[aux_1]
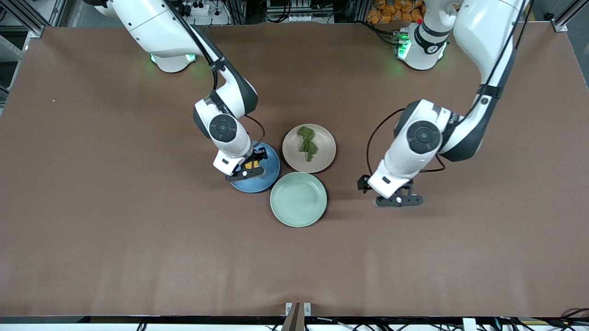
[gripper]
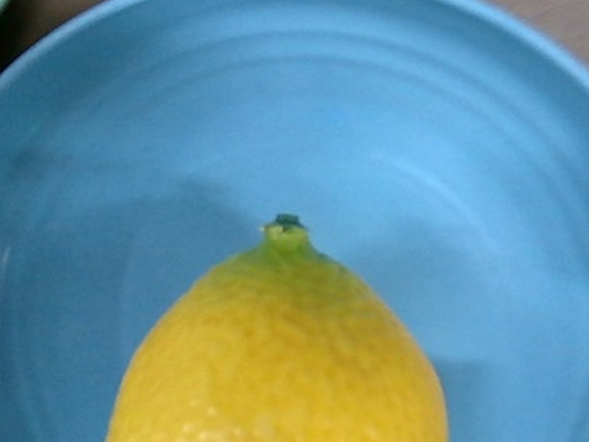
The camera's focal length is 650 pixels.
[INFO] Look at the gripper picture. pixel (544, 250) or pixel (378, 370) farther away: pixel (544, 250)
